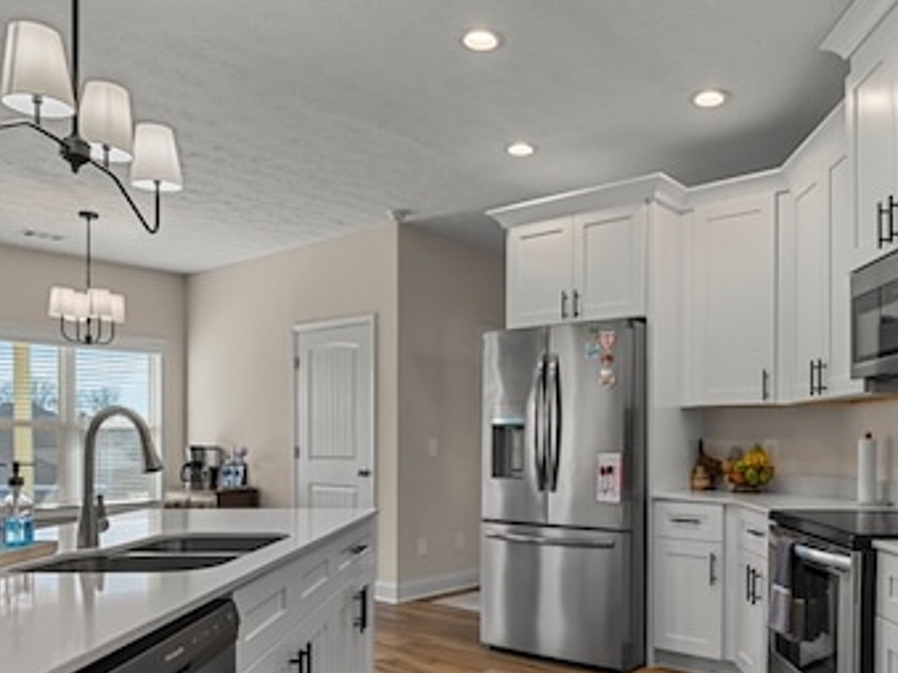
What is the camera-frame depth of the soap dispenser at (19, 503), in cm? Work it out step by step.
Edge pixels: (20, 462), (19, 546)
True span across the line of sight ≈ 21.1 cm
Span in the image = √((20 − 19)² + (546 − 462)²) = 84 px
Focal length ≈ 800 px
Depth = focal length × true span ÷ span in the image = 800 × 21.1 ÷ 84 = 201.0 cm
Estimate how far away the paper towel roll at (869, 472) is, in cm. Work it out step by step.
Edge pixels: (867, 431), (868, 505)
True span across the line of sight ≈ 32.4 cm
Span in the image = √((868 − 867)² + (505 − 431)²) = 74 px
Depth = focal length × true span ÷ span in the image = 800 × 32.4 ÷ 74 = 350.3 cm
